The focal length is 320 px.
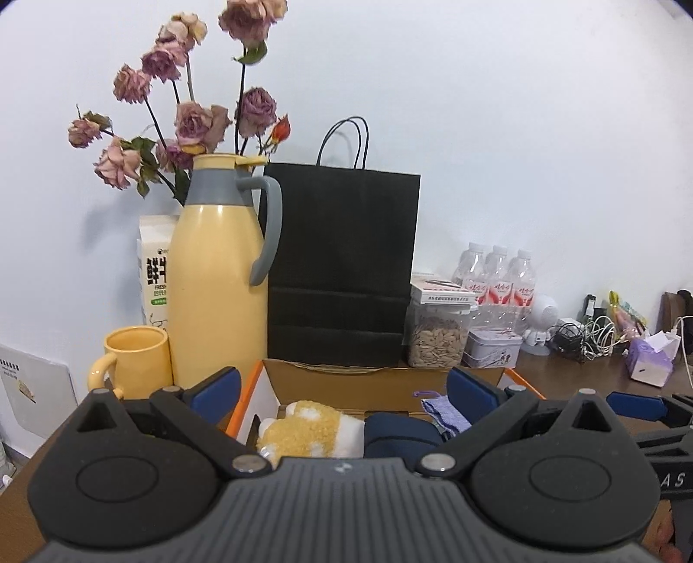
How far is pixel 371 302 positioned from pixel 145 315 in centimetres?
36.4

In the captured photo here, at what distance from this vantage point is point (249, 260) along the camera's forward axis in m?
0.37

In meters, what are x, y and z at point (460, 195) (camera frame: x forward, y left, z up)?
(0.619, -0.236, 0.192)

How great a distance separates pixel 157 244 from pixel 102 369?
0.660 ft

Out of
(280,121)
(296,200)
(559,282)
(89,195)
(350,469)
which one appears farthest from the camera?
(559,282)

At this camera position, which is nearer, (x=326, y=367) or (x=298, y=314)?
(x=326, y=367)

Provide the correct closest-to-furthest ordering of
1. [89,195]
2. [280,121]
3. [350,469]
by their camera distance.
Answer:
[350,469], [280,121], [89,195]

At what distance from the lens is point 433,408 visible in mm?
269

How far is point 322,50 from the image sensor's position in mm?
527

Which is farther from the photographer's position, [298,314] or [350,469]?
[298,314]

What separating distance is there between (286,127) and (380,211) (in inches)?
8.05

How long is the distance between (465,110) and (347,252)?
41.3 cm

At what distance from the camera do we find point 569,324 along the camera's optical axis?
0.64m

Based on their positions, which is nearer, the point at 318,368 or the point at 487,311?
the point at 318,368

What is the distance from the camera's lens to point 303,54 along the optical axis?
52.6cm

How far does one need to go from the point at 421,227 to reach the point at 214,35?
617mm

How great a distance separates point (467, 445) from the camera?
65mm

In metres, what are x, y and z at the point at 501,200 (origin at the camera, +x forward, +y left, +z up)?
(0.628, -0.340, 0.194)

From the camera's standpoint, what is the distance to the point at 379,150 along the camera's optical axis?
1.923 ft

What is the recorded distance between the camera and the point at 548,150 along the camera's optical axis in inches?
24.04

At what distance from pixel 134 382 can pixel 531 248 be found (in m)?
0.80

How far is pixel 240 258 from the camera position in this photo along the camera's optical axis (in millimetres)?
363

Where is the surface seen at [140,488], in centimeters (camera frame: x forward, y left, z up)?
(4.4, 3.9, -3.8)
